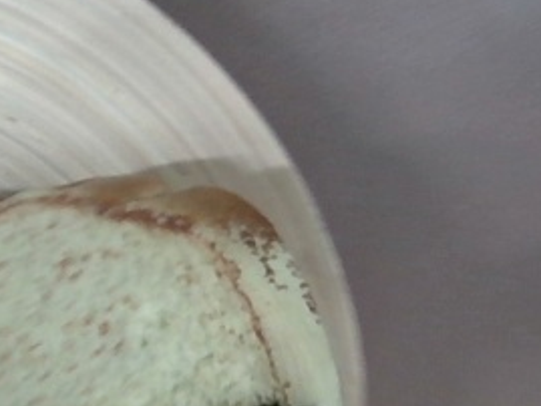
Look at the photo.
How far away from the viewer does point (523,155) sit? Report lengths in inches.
The camera is 10 in from point (523,155).
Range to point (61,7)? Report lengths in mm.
I'd say 210 mm.
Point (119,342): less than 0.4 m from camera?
Yes
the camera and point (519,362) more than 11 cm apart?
Yes
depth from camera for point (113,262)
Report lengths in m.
The camera is 0.18 m from point (113,262).
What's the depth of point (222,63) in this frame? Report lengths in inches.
Around 10 in.
